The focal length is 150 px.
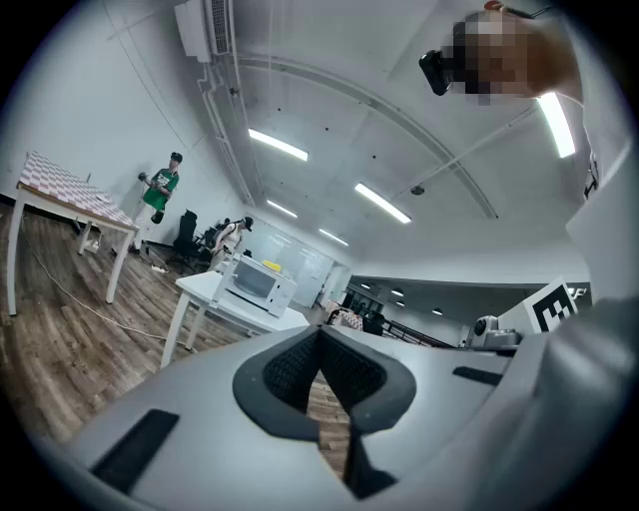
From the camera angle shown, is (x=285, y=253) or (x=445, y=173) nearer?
(x=445, y=173)

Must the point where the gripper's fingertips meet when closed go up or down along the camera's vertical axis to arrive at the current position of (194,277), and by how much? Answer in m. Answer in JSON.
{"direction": "down", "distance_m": 0.092}

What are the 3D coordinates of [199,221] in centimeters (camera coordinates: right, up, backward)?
(-350.0, 95.4, -372.5)

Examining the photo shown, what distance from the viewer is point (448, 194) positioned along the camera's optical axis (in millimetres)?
2297

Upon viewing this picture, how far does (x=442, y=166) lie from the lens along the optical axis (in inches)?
66.71

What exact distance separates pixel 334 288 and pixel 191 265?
4801 mm

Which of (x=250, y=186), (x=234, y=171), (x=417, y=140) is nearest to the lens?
(x=417, y=140)

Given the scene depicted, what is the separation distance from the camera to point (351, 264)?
6033mm

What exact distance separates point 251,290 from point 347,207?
4.458 m

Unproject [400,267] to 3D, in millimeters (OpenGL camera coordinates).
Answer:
(2245, -397, -3791)

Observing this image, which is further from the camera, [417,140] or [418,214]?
[418,214]

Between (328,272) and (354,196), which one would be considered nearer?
(354,196)

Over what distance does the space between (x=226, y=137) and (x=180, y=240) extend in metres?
2.323

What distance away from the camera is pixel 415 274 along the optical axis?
127.34 inches

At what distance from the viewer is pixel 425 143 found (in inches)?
62.80

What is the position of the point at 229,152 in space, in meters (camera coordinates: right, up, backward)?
(-2.229, 2.543, -3.043)

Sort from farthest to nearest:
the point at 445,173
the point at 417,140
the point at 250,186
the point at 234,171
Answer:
the point at 250,186
the point at 234,171
the point at 445,173
the point at 417,140

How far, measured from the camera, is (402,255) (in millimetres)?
3930

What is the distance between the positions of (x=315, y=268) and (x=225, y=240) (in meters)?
4.003

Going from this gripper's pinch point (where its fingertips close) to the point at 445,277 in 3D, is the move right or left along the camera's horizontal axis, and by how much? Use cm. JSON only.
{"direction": "right", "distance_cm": 253.7}

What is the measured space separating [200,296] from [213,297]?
14.9cm

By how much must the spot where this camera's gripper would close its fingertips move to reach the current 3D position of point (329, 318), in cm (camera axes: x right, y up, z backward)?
(38.1, -211.1, -462.1)

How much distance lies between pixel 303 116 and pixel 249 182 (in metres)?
3.479

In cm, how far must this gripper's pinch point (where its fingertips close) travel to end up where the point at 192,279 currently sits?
93.1

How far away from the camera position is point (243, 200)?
225.52 inches

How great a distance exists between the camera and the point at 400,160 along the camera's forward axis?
231.8cm

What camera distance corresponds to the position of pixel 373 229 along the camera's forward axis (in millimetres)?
5236
